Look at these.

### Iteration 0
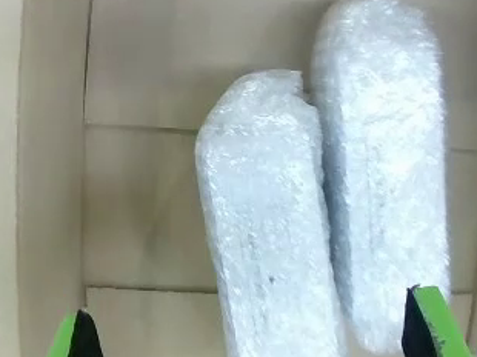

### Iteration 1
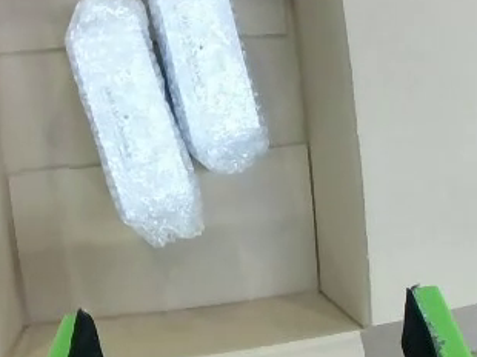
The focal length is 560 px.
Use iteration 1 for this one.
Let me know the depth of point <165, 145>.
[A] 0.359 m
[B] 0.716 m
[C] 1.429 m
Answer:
[A]
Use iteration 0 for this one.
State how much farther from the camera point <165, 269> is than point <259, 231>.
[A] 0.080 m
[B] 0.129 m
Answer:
[A]
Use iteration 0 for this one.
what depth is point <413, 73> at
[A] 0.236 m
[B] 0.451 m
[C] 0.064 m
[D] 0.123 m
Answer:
[A]
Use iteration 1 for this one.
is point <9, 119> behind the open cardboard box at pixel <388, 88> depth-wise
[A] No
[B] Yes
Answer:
[B]
